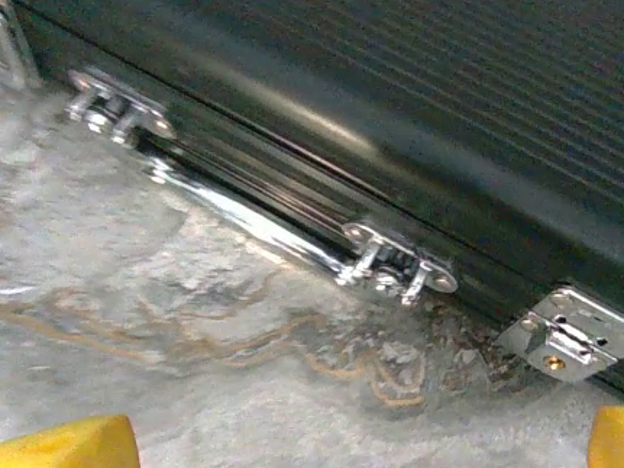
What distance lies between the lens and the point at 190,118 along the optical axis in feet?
0.541

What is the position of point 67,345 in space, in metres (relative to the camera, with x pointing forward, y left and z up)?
(0.172, 0.072, -0.033)

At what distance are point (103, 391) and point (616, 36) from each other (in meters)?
0.188

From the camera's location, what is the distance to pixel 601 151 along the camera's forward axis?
145 millimetres

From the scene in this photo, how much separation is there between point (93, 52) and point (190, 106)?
0.033 meters

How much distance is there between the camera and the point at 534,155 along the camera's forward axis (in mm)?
142

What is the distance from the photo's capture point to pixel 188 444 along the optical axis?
16.3 cm

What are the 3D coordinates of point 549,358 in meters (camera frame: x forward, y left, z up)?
(0.155, -0.067, -0.035)

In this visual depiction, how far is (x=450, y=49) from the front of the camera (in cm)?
15.6

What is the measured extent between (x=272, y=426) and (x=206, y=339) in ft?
0.109

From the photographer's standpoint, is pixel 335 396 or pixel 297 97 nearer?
pixel 297 97

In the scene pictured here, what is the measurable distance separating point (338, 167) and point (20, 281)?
10.6 centimetres

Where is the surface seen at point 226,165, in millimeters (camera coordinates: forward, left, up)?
(175, 26, 21)

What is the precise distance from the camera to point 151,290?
183mm

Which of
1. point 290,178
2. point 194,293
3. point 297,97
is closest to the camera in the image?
point 297,97

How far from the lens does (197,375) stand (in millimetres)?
172

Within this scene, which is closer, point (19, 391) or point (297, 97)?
point (297, 97)

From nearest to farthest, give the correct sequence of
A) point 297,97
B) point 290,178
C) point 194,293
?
1. point 297,97
2. point 290,178
3. point 194,293

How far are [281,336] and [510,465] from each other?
0.081 m

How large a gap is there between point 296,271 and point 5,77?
11.3 centimetres

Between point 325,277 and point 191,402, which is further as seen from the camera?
point 325,277

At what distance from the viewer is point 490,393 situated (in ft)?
0.585

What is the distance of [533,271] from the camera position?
5.62 inches
